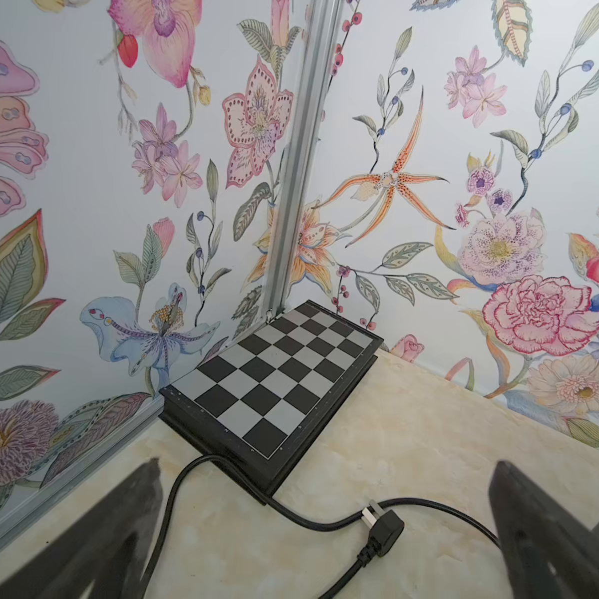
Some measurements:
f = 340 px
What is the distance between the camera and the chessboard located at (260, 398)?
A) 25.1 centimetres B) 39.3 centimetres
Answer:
B)
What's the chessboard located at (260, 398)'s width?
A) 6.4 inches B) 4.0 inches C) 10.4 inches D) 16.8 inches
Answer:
A)
